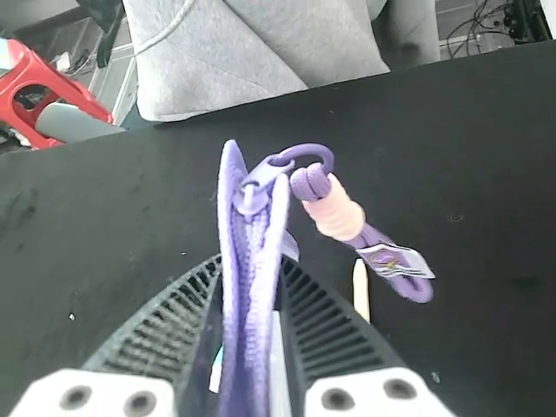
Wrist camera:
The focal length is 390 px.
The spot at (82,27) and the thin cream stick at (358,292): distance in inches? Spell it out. One hundred five inches.
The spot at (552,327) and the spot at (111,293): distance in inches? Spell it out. Sixteen inches.
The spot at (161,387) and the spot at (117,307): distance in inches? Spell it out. Fifteen inches.
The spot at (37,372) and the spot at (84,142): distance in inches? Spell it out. Thirteen inches.
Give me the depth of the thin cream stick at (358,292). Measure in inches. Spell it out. Thirteen inches.
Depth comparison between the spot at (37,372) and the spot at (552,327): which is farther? The spot at (37,372).
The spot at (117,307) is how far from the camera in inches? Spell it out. Seventeen inches.
